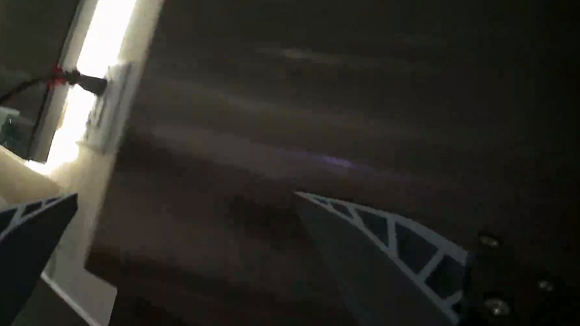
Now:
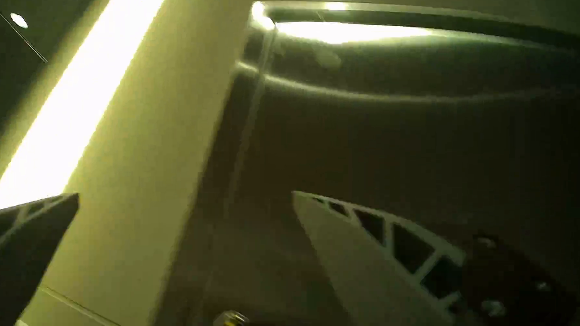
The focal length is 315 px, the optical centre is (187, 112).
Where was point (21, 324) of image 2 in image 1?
[122, 68]
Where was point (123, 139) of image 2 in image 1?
out of view
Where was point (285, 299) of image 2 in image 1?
out of view
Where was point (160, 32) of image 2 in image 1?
out of view
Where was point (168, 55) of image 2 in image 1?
out of view
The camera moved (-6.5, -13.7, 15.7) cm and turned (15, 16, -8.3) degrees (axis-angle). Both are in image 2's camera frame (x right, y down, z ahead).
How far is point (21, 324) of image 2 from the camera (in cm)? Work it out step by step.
In image 1: (122, 68)
Lens distortion: too large to triangulate
Depth ~ 21.5 cm
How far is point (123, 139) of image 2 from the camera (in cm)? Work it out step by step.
In image 1: out of view, so can't triangulate
Depth ~ 29.0 cm
